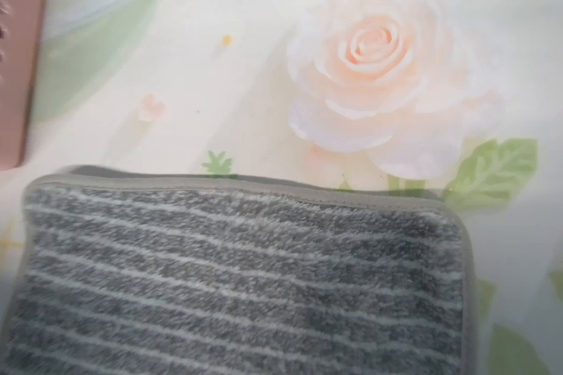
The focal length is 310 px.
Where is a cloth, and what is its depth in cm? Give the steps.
Position in the image: (287, 299)
Opposite edges: (2, 332), (475, 346)
Apparent size = sqrt((475 - 2)**2 + (346 - 332)**2) = 473 px
Actual size ~ 25.7 cm
Distance from the camera = focal length * actual size / apparent size = 310 * 25.7 / 473 = 16.8 cm
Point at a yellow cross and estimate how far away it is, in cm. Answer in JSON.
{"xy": [5, 244], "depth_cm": 18.5}
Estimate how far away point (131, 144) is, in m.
0.182
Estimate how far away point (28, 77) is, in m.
0.196
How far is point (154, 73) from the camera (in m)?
0.188
